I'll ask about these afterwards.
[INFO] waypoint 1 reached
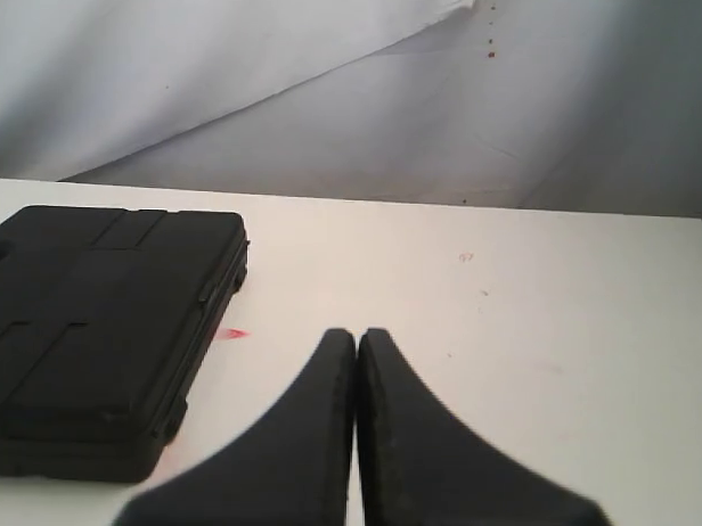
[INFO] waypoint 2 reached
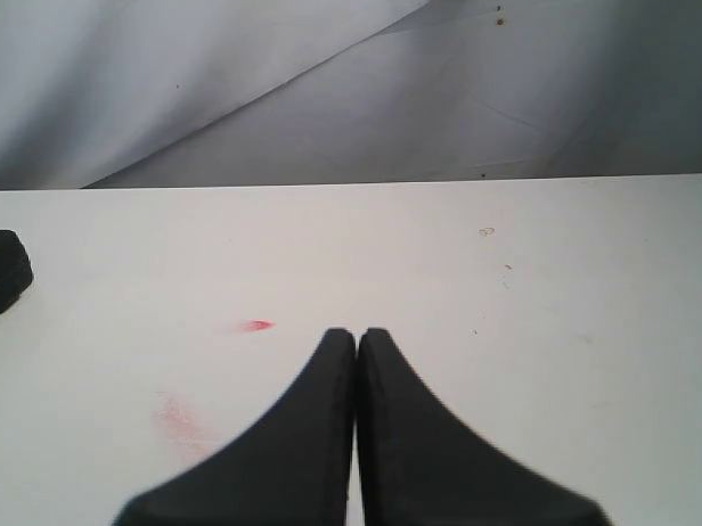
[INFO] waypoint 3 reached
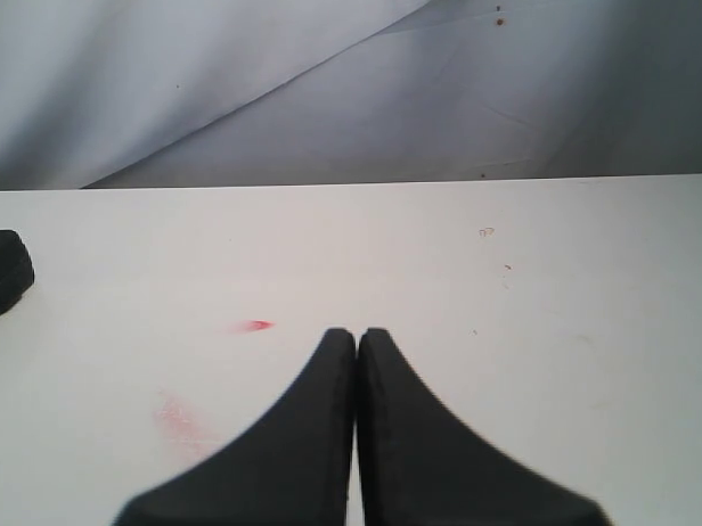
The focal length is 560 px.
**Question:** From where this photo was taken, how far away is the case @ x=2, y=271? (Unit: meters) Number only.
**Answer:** 0.478

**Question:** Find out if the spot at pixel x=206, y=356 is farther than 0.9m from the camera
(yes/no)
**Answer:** No.

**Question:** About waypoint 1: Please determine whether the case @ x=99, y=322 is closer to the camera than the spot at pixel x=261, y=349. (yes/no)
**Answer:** Yes.

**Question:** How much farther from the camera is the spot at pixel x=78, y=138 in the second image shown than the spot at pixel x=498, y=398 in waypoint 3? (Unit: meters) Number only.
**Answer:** 0.633

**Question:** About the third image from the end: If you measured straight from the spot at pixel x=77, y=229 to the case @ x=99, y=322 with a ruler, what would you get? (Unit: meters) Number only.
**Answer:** 0.156

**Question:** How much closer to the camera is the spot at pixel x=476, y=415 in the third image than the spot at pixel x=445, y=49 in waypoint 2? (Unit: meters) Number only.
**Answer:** 0.533

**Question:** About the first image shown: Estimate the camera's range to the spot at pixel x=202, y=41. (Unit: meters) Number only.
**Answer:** 0.904

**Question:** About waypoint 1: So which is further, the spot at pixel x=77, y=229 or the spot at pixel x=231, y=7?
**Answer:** spot at pixel x=231, y=7

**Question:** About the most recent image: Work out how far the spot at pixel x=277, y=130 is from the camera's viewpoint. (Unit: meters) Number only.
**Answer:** 0.983

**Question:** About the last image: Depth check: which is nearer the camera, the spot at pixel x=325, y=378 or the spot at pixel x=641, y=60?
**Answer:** spot at pixel x=325, y=378

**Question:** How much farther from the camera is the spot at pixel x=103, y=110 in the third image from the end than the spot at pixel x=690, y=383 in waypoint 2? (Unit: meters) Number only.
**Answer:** 0.598

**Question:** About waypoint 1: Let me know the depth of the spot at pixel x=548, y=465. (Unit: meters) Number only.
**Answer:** 0.347

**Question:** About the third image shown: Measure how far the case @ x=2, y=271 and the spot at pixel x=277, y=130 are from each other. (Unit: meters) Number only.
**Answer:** 0.584

